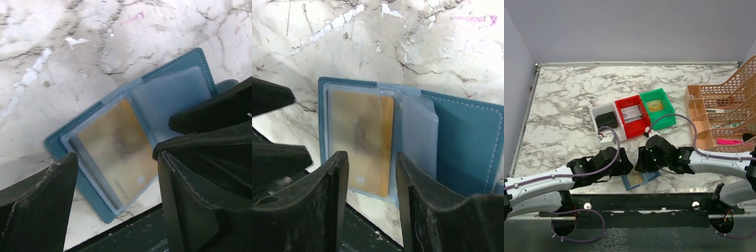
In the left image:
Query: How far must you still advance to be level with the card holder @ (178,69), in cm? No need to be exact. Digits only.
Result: 8
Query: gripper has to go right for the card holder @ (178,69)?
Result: yes
